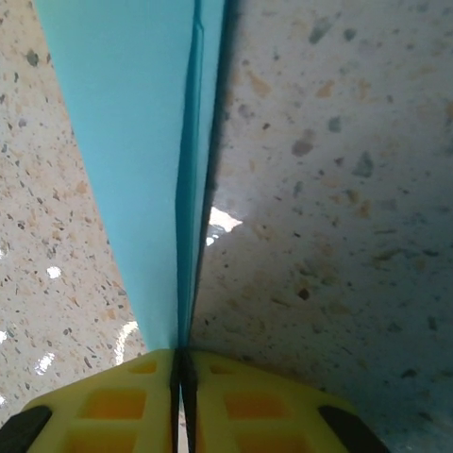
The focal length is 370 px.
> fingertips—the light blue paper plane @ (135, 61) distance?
Approximately 0.071 m.
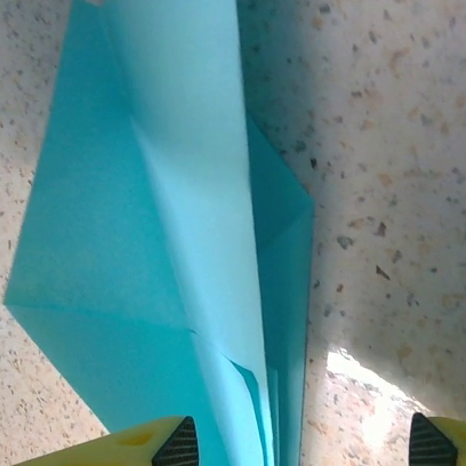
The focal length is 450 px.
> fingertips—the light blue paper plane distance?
Approximately 0.078 m.
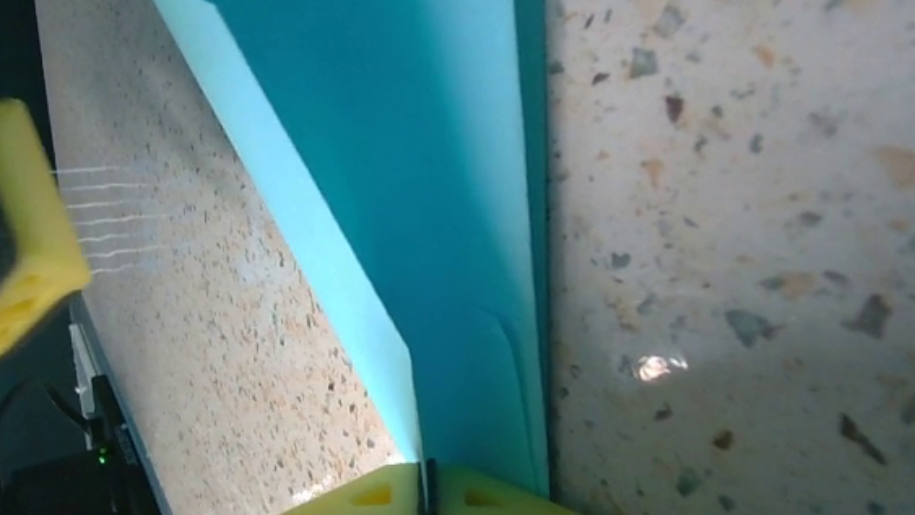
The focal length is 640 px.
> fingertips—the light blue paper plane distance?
Approximately 0.072 m.
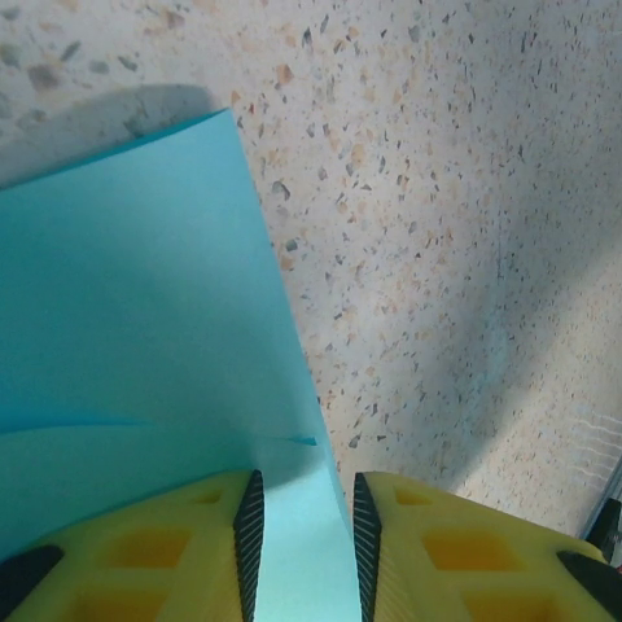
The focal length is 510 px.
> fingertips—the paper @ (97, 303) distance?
Approximately 0.052 m.
